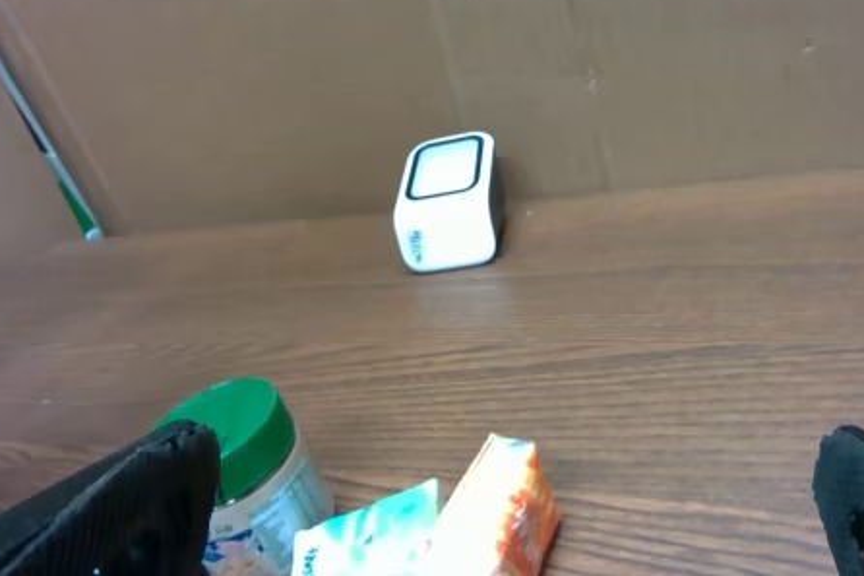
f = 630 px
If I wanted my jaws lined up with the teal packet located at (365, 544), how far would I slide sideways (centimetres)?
left: 7.1 cm
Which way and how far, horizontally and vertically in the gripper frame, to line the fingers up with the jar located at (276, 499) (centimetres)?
left: 11.2 cm / down: 15.9 cm
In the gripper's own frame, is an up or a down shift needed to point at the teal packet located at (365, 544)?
down
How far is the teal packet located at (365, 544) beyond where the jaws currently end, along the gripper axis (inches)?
4.8 in
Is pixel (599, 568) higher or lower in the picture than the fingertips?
lower
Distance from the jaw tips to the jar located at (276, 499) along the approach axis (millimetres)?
133 mm
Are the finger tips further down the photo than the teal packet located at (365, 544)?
no
